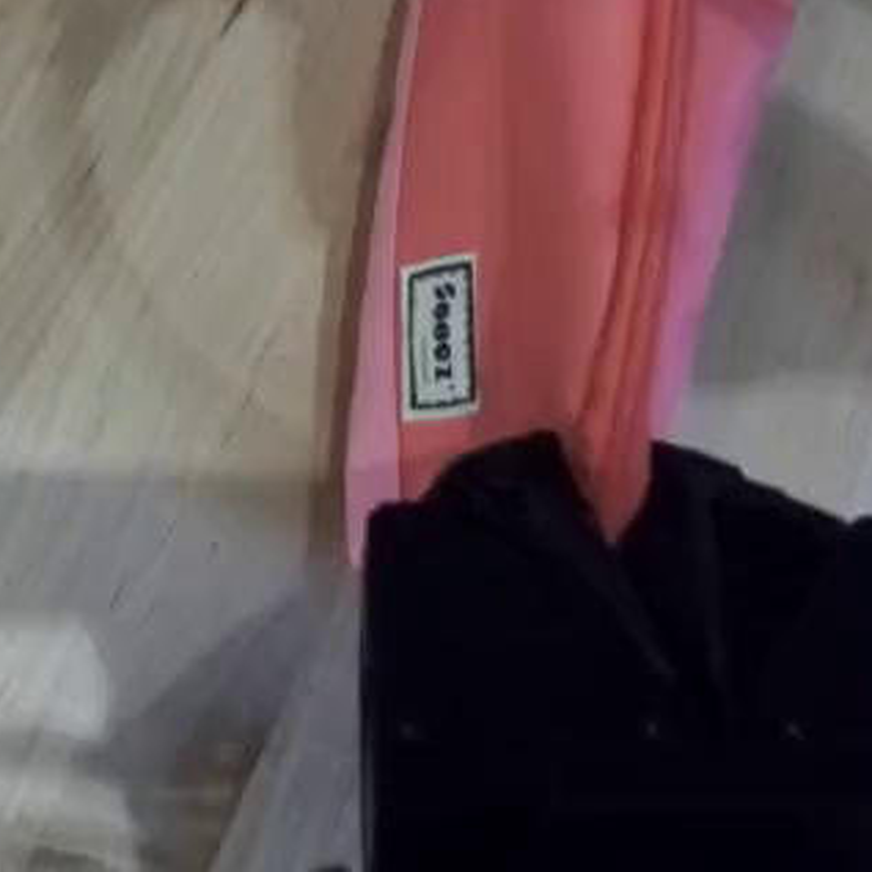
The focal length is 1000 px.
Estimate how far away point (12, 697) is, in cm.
22.7
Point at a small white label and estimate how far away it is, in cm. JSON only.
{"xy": [441, 386], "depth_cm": 21.1}
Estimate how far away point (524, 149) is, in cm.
20.7
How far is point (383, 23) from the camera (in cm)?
29.1
